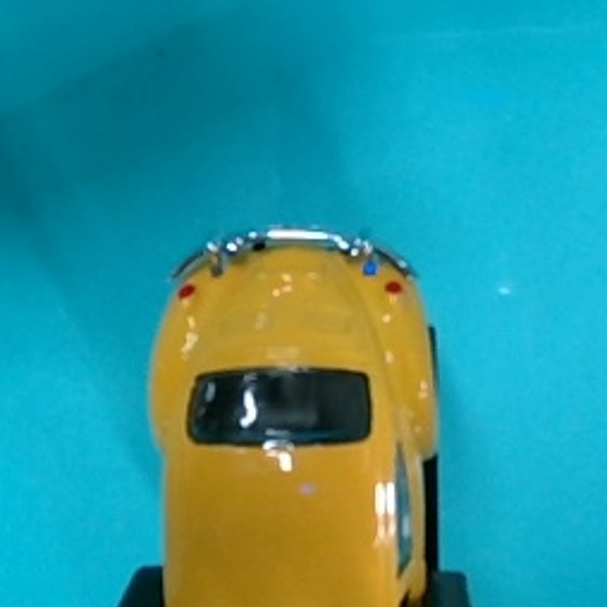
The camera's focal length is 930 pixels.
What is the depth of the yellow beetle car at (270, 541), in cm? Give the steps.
Real span: about 4.3 cm
Opposite edges: (166, 541), (433, 541)
Span in the image = 433 - 166 = 267 px
Distance from the camera = focal length * real span / span in the image = 930 * 4.3 / 267 = 15.0 cm
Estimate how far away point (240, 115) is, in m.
0.210
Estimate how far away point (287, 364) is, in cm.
13.7
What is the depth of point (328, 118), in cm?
20.8
